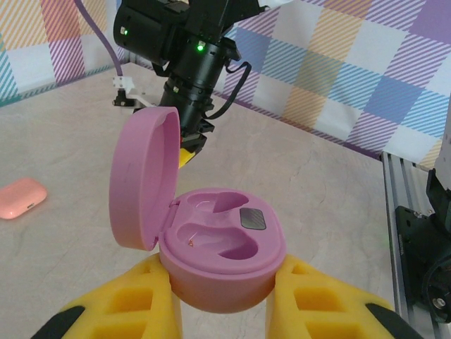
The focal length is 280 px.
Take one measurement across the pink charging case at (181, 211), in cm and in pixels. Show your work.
Real span ≈ 5.6 cm
Opposite edges: (117, 145), (265, 297)
Span in the image = √((265 - 117)² + (297 - 145)²) = 212 px
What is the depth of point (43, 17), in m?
0.541
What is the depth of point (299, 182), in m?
0.511
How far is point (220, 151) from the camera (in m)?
0.535
